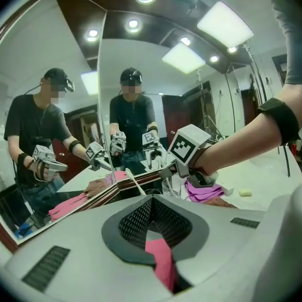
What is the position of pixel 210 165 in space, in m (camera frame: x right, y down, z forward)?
(0.148, 0.036, 0.194)

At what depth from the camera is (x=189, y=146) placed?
0.189m

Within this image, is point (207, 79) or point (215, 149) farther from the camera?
point (207, 79)

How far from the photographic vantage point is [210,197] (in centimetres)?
30.1

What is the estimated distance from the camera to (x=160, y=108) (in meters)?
1.880

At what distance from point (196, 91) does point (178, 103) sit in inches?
19.28

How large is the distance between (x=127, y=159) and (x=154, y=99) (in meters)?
1.570

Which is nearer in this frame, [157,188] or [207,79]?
[157,188]

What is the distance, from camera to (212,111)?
138.9 centimetres

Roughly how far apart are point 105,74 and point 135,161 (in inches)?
59.11

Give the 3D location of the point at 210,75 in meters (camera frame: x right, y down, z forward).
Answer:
(1.111, -1.426, 1.168)

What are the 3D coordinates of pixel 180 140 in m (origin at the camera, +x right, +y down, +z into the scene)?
(0.069, -0.026, 0.204)

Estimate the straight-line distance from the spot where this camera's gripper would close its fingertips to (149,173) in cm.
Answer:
25.3

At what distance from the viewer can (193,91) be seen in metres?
1.719

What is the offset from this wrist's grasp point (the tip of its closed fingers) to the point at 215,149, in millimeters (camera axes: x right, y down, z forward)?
(139, -54, 71)

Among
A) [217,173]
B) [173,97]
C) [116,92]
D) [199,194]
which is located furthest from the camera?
[173,97]

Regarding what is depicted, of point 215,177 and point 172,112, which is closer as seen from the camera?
point 215,177

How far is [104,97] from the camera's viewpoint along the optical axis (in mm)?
1424

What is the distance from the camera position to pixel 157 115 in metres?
1.883

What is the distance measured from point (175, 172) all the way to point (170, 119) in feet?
6.041

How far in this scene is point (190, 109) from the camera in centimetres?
194.6

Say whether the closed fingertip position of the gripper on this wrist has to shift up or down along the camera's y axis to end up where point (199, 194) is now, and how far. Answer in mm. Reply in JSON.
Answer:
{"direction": "down", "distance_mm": 139}

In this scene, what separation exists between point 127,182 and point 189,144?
0.858 feet

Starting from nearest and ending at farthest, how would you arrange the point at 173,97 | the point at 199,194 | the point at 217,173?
the point at 217,173
the point at 199,194
the point at 173,97

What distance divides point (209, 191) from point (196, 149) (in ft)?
0.957

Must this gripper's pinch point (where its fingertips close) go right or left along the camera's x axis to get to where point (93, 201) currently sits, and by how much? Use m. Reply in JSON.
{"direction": "left", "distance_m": 0.185}

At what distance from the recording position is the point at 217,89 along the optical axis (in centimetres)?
116.6
